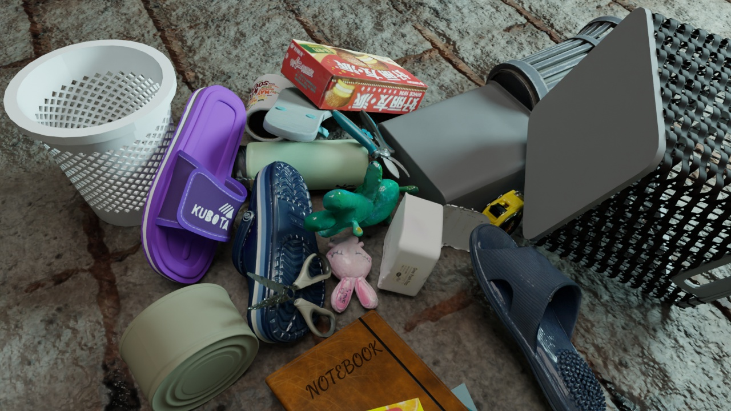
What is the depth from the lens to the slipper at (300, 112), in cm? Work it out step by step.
Edges: (274, 103), (327, 136)
Real size across the view ≈ 9.5 cm
Size in the image = sqrt((327 - 274)^2 + (136 - 103)^2) = 62 px
Focal length ≈ 520 px
Depth = focal length * real size / size in the image = 520 * 9.5 / 62 = 79.7 cm
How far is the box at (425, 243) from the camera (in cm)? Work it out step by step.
Edges: (435, 203), (412, 296)
Real size across the view ≈ 12.8 cm
Size in the image = sqrt((435 - 412)^2 + (296 - 203)^2) = 96 px
Depth = focal length * real size / size in the image = 520 * 12.8 / 96 = 69.3 cm
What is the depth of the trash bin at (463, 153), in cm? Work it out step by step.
Edges: (399, 180), (527, 134)
Real size across the view ≈ 21.0 cm
Size in the image = sqrt((527 - 399)^2 + (180 - 134)^2) = 136 px
Depth = focal length * real size / size in the image = 520 * 21.0 / 136 = 80.3 cm
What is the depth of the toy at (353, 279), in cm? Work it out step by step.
Edges: (356, 237), (364, 307)
Real size across the view ≈ 9.4 cm
Size in the image = sqrt((364 - 356)^2 + (307 - 237)^2) = 70 px
Depth = focal length * real size / size in the image = 520 * 9.4 / 70 = 69.8 cm
